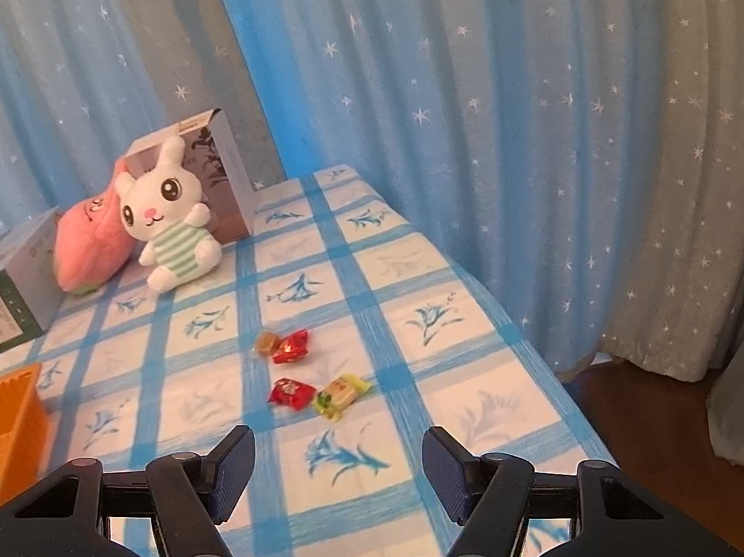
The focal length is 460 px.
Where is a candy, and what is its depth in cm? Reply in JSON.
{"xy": [347, 388], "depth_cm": 37.0}
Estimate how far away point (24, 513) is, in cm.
6.4
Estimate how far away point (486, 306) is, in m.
0.417
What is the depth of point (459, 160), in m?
0.770
